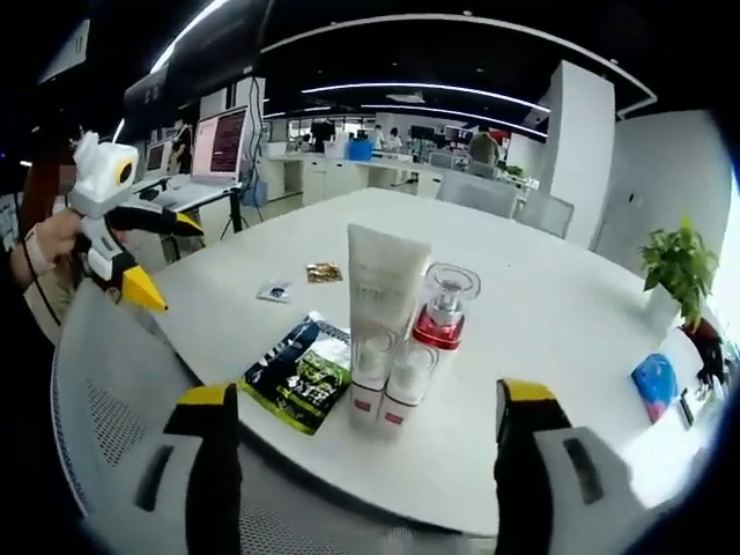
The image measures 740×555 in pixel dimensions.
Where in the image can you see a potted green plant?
[680, 269]

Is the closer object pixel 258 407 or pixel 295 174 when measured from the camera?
pixel 258 407

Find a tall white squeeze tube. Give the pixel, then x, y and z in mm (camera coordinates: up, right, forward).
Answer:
(379, 289), at (-9, 8, 168)

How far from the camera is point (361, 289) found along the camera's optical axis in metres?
0.176

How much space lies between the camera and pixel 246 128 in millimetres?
518

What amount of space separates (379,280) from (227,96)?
84.6 cm

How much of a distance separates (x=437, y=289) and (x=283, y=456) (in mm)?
208

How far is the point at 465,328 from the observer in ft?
1.141

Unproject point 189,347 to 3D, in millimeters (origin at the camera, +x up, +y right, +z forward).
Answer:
(-100, -253, 267)

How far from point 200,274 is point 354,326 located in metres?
0.414

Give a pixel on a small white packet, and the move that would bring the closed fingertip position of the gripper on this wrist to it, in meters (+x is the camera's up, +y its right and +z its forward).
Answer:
[275, 291], offset (0.029, -0.169, 0.270)

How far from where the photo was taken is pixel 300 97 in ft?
14.678

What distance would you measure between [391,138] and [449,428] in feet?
18.877

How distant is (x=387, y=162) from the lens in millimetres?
2678

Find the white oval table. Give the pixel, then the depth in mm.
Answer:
[556, 313], 384 mm

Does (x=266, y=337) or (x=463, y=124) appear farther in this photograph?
(x=463, y=124)

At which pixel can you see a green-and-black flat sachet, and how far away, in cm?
(300,374), 25.9 cm

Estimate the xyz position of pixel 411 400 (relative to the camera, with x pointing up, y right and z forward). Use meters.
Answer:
(-0.089, 0.031, 0.157)

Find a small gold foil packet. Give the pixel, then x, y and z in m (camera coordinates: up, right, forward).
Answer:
(324, 273), at (0.006, -0.083, 0.462)

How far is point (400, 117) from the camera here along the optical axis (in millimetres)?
4724

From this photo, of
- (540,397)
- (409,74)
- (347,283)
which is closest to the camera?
(540,397)

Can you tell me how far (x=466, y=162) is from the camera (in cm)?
342.3

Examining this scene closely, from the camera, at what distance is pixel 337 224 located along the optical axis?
2.276 ft
